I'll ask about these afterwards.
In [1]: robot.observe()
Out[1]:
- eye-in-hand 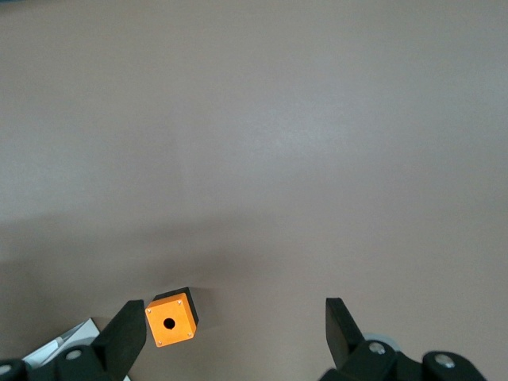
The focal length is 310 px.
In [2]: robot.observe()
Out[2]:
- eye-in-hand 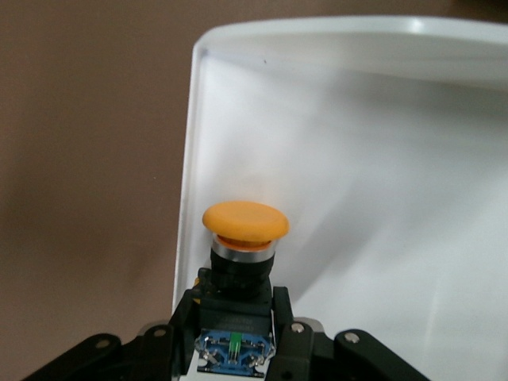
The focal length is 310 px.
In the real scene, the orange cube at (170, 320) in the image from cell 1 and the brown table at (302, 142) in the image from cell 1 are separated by 42.4 centimetres, point to point.
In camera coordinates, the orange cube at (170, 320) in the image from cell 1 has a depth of 57.5 centimetres.
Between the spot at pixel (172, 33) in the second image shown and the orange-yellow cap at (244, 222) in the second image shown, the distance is 28.8 centimetres.
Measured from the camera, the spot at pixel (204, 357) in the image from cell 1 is 63.9 centimetres away.
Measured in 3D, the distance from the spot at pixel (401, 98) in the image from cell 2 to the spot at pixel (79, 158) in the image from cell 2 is 36.0 centimetres.
